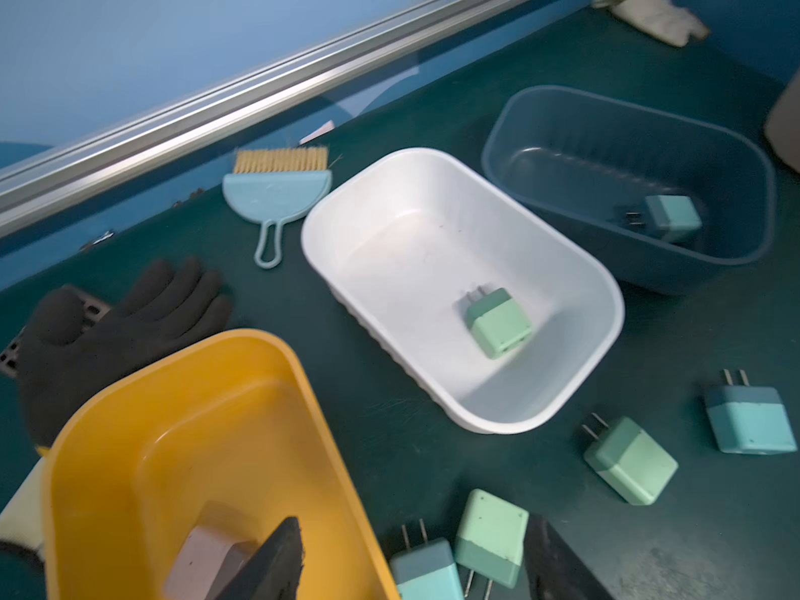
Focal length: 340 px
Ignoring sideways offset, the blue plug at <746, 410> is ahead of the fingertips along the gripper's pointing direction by 5.2 inches.
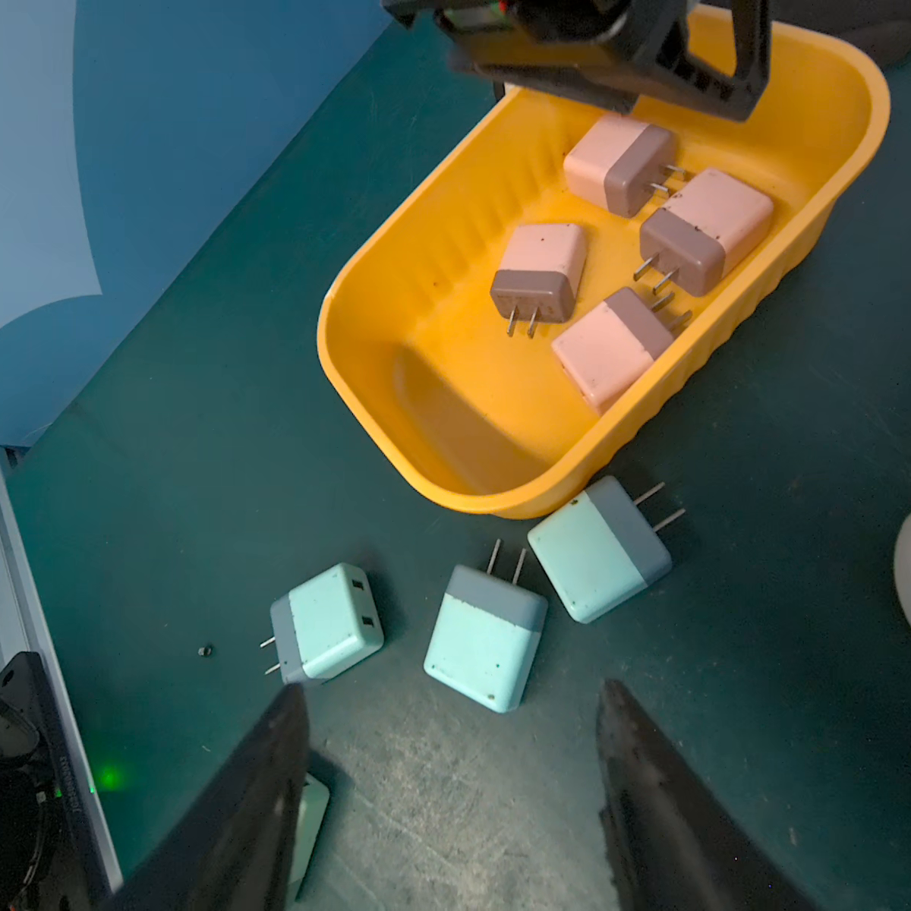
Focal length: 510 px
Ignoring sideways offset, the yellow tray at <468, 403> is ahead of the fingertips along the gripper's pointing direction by 8.0 inches.
